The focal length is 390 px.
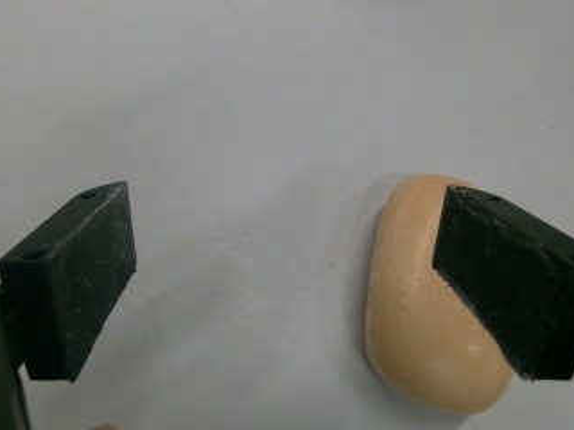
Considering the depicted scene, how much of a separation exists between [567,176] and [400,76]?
0.104 m

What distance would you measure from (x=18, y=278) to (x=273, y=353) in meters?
0.095

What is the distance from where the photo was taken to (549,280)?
0.070 meters

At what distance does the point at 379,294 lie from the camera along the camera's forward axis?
0.467 ft

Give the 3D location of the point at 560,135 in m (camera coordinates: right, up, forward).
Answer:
(0.155, 0.045, 0.231)

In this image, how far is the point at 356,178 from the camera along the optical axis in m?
0.182

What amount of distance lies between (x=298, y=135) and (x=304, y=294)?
0.075 m

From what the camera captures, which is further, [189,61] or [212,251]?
[189,61]

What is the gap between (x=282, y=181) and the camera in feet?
0.560

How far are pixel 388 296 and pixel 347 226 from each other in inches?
1.54

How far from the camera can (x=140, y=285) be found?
137 mm

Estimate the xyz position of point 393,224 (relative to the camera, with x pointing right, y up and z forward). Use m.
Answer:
(0.041, -0.004, 0.155)

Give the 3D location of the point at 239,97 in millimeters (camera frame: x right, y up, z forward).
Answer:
(-23, 56, 184)

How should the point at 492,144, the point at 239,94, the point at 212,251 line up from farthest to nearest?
the point at 492,144
the point at 239,94
the point at 212,251

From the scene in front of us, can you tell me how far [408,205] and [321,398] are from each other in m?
0.080

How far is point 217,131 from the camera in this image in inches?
6.81

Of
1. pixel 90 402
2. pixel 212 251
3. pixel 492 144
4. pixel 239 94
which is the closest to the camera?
pixel 90 402

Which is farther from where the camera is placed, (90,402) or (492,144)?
(492,144)

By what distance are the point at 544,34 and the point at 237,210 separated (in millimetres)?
247

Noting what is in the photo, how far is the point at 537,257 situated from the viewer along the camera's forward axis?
0.073 metres

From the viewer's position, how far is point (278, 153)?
6.95 inches

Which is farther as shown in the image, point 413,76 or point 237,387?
point 413,76

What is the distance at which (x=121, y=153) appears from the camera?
15.6cm
